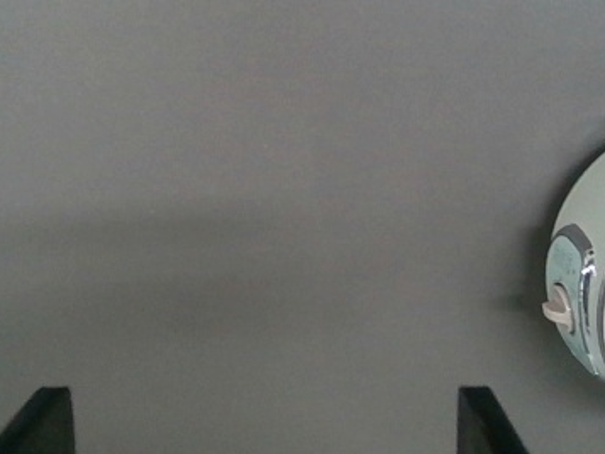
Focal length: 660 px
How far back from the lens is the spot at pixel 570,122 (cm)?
56.4 cm
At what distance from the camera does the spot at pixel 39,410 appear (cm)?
14.1 cm
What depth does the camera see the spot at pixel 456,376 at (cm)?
64.6 cm
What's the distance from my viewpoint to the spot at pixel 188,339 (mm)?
652 mm
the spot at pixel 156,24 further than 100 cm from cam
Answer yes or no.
no
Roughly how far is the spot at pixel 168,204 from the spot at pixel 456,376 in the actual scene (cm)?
32.2 cm
